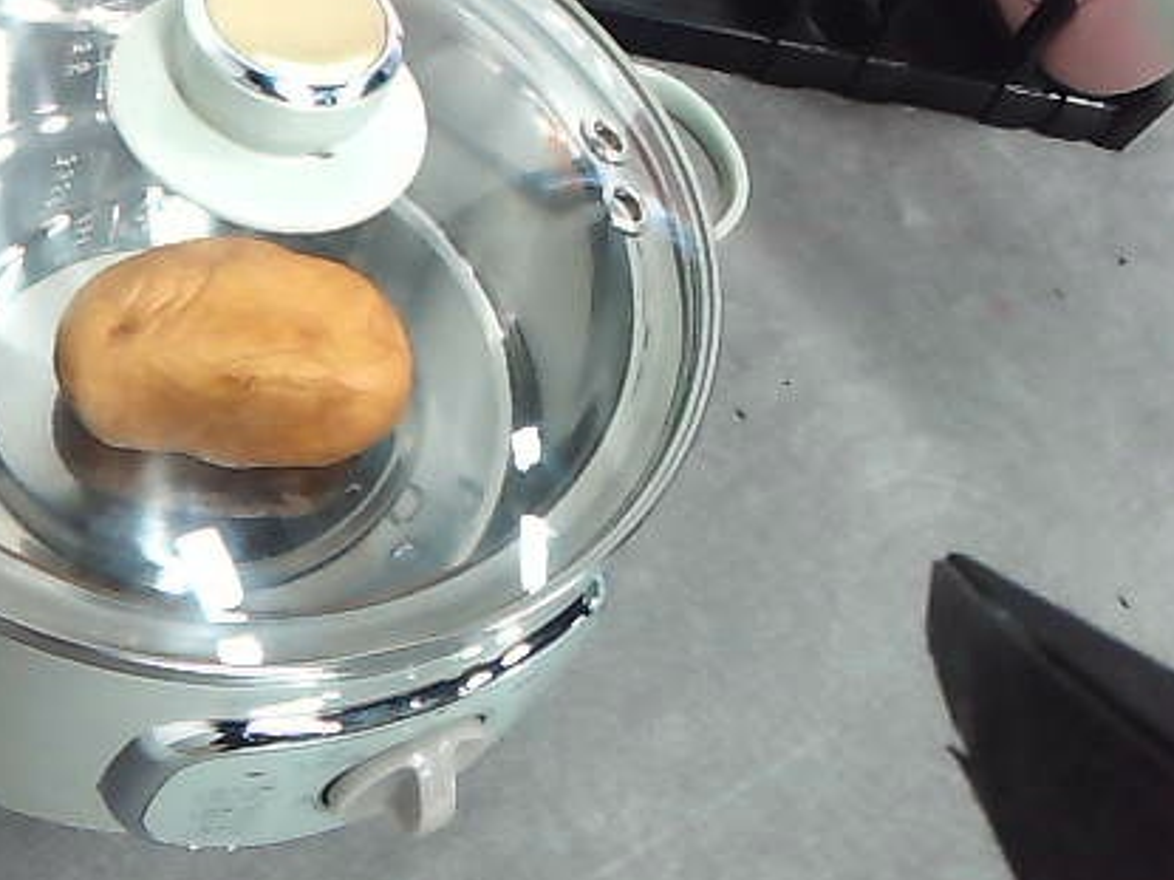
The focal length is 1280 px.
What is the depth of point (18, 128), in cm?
37.0
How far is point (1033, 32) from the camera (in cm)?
61.9
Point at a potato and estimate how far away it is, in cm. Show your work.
Position in the image: (239, 352)
Endpoints: (57, 352), (411, 352)
Apparent span = 411 - 57 = 354 px
Actual span ≈ 9.3 cm
Depth = focal length * actual span / apparent span = 1280 * 9.3 / 354 = 33.6 cm
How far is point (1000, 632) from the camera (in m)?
0.093
